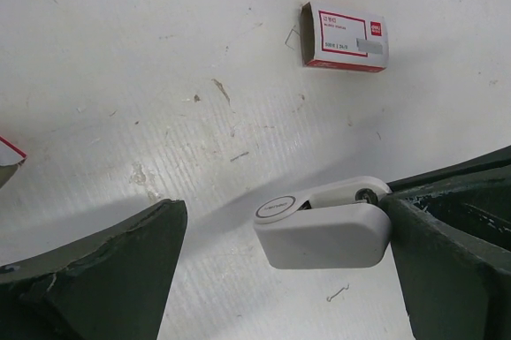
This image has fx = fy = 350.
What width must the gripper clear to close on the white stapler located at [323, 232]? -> 4cm
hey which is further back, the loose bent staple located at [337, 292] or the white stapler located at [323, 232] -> The loose bent staple
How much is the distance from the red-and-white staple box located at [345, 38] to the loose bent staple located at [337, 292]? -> 18cm
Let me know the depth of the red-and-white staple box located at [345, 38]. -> 23cm
